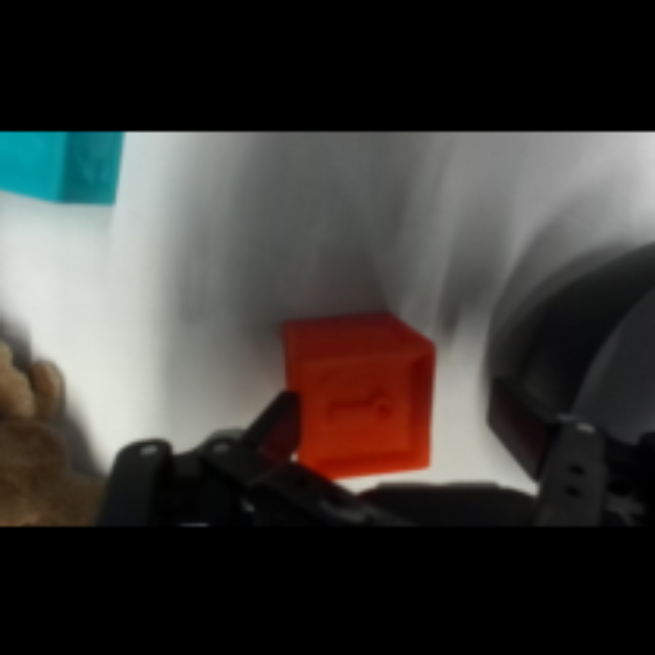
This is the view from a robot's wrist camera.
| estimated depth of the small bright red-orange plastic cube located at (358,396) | 15.0 cm. |
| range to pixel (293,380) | 14.7 cm. |
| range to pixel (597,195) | 19.8 cm. |
